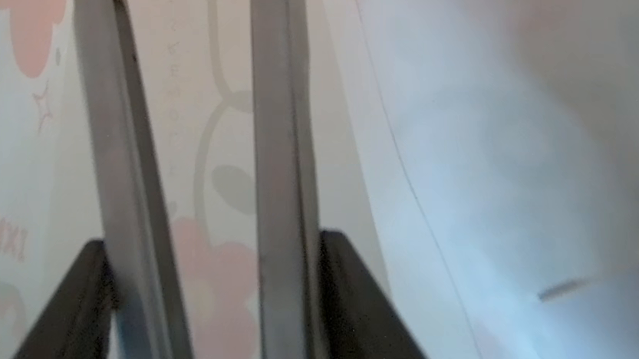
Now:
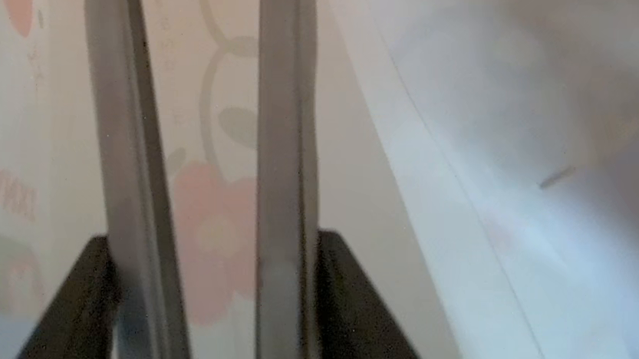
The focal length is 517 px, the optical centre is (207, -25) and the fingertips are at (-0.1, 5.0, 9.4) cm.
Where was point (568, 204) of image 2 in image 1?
[570, 321]
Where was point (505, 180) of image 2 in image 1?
[501, 285]
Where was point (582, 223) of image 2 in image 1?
[584, 345]
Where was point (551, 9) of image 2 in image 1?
[565, 102]
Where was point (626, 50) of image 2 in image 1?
[638, 152]
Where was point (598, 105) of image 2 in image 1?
[611, 217]
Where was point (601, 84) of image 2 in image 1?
[616, 195]
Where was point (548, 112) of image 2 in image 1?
[555, 217]
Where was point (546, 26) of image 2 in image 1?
[559, 120]
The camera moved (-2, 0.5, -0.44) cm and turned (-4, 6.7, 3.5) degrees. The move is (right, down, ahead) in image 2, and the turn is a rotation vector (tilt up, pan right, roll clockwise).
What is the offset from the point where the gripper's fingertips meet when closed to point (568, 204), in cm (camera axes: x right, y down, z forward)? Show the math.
Same point in image 1: (570, 321)
Lens distortion: small
Corrected for the turn = (570, 321) rotated by (4, -6.7, -3.5) degrees = (491, 231)
Shift in x = 491 - 568 = -77 px
Pixels from centre = 491 - 207 = 284 px
Depth = (focal length × move right - pixels from centre × move ahead) / shift = (517 × (-2) - 284 × (-0.44)) / (-77) = (-1034 - (-124.96)) / (-77) = -909.04 / (-77) = 11.8 cm
Right of the camera ≈ 8.3 cm
Down from the camera ≈ 4.9 cm
Offset = (right, down, depth) - fingertips = (8.3, 4.9, 11.8) - (-0.1, 5.0, 9.4) = (8.4, -0.1, 2.4) cm
Would closing now pinch that exact spot? no
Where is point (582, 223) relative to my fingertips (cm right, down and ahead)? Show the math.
Same point in image 1: (584, 345)
Lens distortion: small
Corrected for the turn = (584, 345) rotated by (4, -6.7, -3.5) degrees = (503, 250)
Shift in x = 503 - 582 = -79 px
Pixels from centre = 503 - 207 = 296 px
Depth = (focal length × move right - pixels from centre × move ahead) / shift = (517 × (-2) - 296 × (-0.44)) / (-79) = (-1034 - (-130.24)) / (-79) = -903.76 / (-79) = 11.4 cm
Right of the camera ≈ 8.3 cm
Down from the camera ≈ 5.1 cm
Offset = (right, down, depth) - fingertips = (8.3, 5.1, 11.4) - (-0.1, 5.0, 9.4) = (8.4, 0.1, 2.0) cm
Would closing now pinch that exact spot? no
